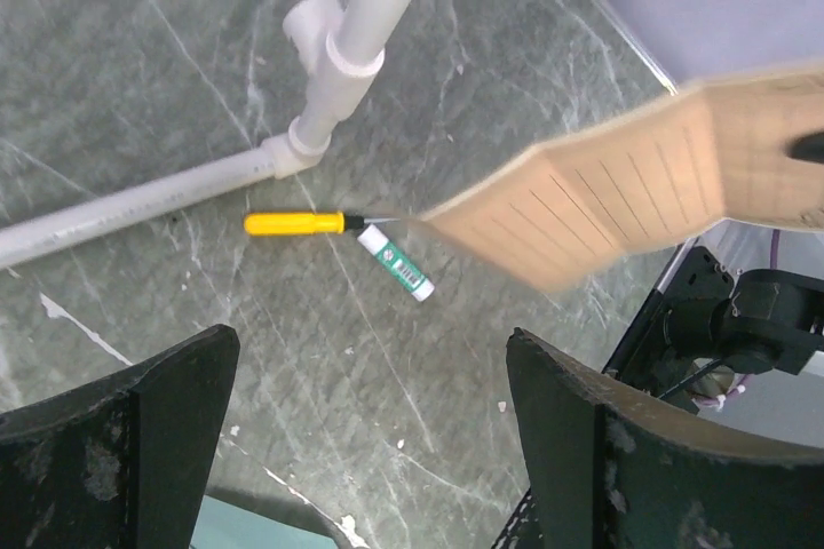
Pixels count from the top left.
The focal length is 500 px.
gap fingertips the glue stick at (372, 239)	29.2 cm.
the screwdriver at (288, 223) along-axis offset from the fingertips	21.1 cm.
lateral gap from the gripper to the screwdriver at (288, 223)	Left by 8.0 cm.
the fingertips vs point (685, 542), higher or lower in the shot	Higher.
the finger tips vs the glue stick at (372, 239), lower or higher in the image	Lower.
